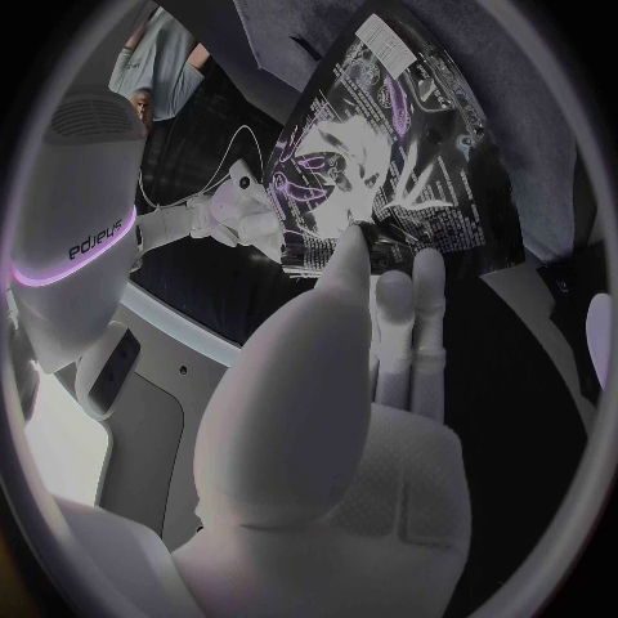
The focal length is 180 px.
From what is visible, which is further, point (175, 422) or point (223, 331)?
point (223, 331)

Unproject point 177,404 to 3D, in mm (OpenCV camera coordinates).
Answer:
(-1163, 662, 1166)

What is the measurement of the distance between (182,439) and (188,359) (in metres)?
0.588

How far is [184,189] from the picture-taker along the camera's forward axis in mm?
1020

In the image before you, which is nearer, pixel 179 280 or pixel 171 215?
pixel 171 215

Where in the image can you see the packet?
(401, 169)

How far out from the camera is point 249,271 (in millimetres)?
1488

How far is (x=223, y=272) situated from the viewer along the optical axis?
145.3 cm

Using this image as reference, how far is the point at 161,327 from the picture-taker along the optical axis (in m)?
1.286

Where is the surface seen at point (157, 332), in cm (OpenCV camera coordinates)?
(-141.7, 17.0, 124.1)

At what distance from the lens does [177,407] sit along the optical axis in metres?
1.159

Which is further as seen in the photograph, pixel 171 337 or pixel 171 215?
pixel 171 337

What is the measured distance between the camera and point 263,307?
164.7 cm

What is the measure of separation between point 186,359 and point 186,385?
0.633 feet

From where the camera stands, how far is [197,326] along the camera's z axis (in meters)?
1.540

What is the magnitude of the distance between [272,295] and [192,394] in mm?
1057

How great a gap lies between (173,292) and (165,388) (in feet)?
2.475

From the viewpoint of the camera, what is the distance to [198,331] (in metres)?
1.532
